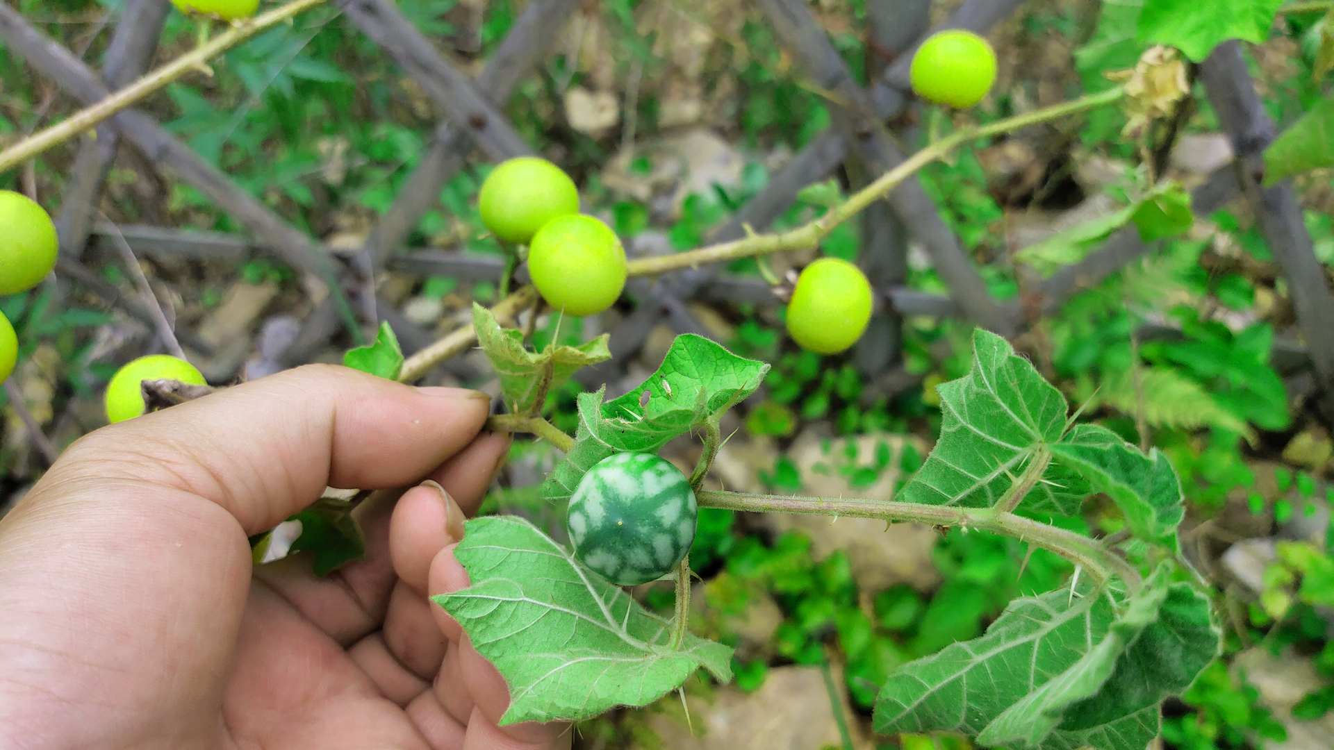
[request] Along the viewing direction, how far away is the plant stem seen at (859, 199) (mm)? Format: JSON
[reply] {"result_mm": 225}
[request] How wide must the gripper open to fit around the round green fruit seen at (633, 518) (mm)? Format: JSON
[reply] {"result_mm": 22}
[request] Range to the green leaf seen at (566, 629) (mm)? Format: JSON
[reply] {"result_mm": 166}
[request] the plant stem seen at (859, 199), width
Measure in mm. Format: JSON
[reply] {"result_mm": 4}
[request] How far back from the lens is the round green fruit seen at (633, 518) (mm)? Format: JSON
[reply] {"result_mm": 143}
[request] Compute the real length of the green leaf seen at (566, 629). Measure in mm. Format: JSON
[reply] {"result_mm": 57}
